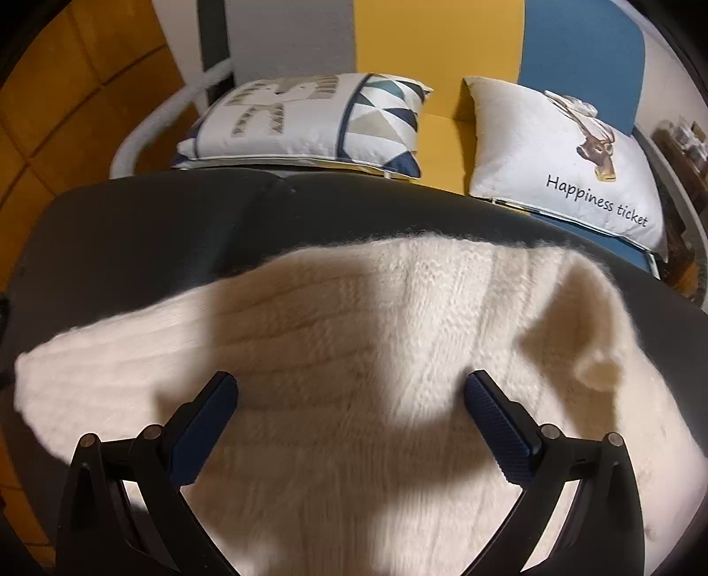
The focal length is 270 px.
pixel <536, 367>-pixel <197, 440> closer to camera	Pixel <197, 440>.
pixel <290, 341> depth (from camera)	5 inches.
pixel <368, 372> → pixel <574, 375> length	4 inches.
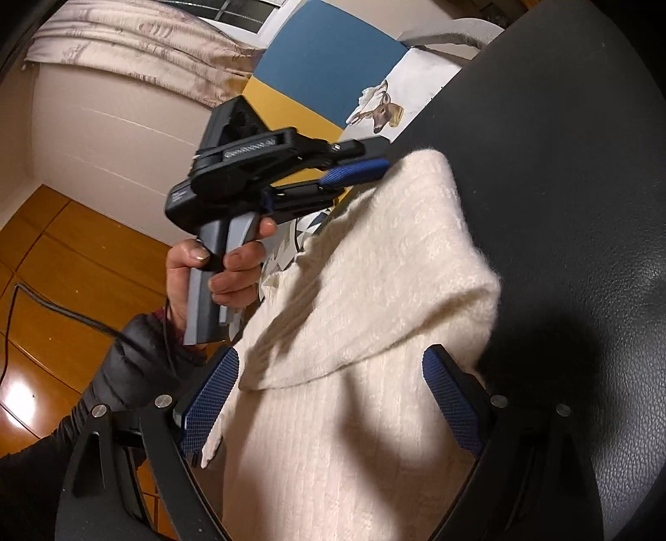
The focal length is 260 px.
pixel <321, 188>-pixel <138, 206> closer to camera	Pixel <321, 188>.
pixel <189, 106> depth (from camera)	34 inches.
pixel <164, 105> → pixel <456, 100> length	51 inches.
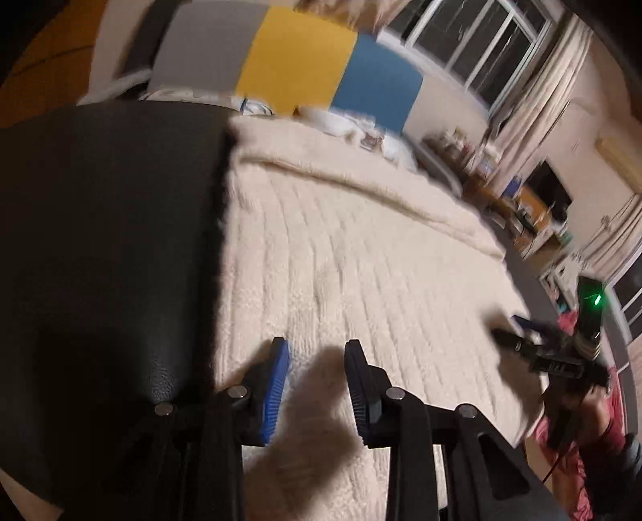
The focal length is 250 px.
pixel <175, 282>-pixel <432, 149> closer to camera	Pixel <175, 282>.
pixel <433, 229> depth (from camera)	11 inches.
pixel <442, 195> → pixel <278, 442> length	18 inches.
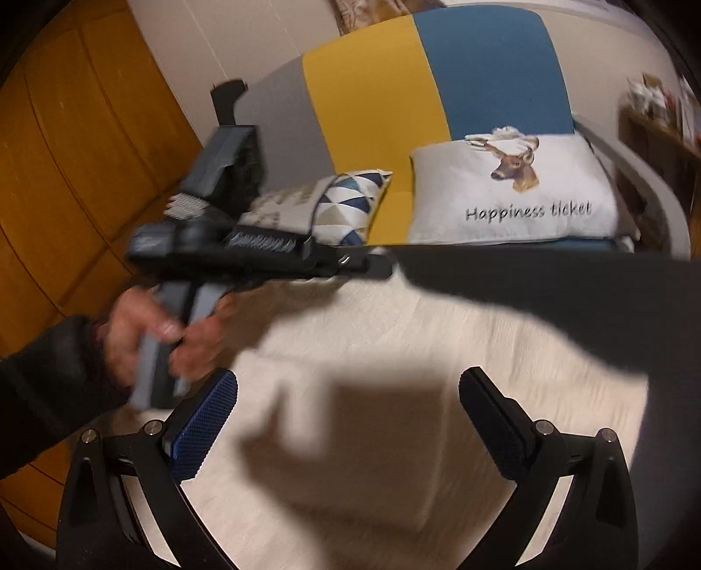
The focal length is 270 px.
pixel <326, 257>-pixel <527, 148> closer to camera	Pixel <326, 257>.
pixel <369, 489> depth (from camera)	5 inches.
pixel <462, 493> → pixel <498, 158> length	23 inches.
